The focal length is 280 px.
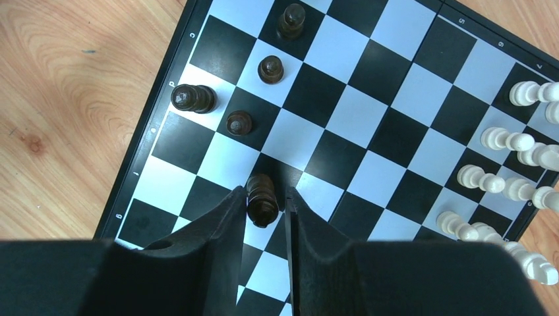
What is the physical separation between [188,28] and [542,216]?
0.993 ft

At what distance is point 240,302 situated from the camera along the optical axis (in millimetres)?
206

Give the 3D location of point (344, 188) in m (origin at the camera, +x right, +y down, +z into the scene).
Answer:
(0.046, 0.022, 0.194)

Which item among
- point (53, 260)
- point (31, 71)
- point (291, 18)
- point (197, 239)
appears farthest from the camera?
point (31, 71)

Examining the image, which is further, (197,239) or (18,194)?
(18,194)

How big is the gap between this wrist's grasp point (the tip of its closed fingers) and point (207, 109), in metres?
0.062

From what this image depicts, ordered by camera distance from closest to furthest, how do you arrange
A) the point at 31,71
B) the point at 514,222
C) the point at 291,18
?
the point at 291,18 → the point at 31,71 → the point at 514,222

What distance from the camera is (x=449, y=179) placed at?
198 mm

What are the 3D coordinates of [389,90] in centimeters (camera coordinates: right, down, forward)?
(7.3, -4.3, 18.4)

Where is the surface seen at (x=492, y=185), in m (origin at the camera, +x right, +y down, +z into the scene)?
(0.133, 0.018, 0.173)

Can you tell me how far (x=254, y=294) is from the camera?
0.674 feet

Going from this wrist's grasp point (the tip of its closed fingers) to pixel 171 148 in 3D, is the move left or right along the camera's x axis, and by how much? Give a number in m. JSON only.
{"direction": "left", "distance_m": 0.062}

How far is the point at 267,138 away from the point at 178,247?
0.394 feet

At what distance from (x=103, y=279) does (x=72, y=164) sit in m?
0.205

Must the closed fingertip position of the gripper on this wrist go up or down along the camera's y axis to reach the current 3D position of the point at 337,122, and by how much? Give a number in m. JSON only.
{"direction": "up", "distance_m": 0.042}

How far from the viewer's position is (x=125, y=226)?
190 mm

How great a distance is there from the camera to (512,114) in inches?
7.59

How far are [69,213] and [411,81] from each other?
254 millimetres

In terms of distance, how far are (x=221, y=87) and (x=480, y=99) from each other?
0.565ft

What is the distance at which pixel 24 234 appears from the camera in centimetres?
20.2

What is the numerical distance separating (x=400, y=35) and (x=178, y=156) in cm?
16.1

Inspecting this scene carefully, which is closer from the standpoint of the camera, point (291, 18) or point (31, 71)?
point (291, 18)

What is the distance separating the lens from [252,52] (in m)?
0.174

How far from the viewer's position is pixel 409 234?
0.670 feet

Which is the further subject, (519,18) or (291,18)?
(519,18)

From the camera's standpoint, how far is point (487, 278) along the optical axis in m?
0.031

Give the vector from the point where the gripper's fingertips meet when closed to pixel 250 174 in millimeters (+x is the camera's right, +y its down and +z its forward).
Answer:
(-12, -7, 39)
